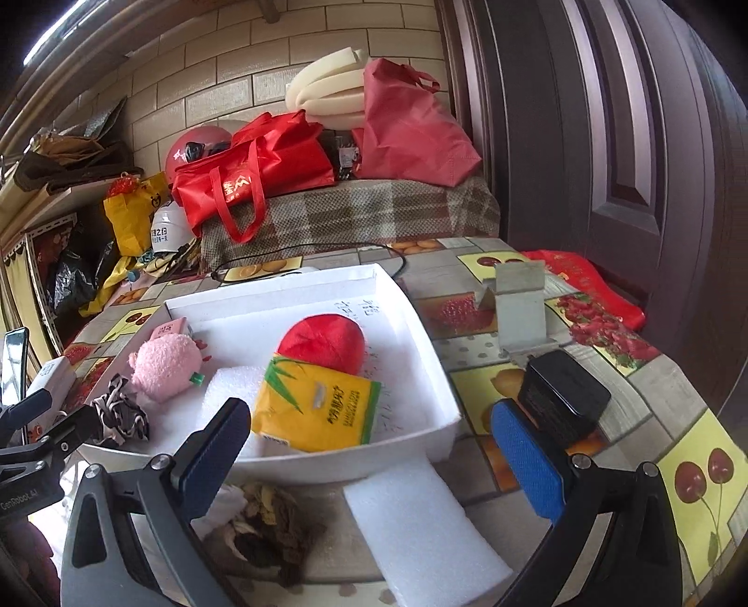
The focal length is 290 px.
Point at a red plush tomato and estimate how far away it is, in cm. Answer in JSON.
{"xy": [323, 343], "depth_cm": 20.0}
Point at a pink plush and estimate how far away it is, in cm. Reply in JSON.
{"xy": [164, 367], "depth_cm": 20.2}
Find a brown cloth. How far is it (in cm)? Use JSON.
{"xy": [267, 532], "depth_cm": 11.2}
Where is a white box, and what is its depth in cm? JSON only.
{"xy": [435, 374], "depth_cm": 18.2}
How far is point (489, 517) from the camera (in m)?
0.12
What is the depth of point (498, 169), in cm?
60.2
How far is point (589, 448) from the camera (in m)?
0.14
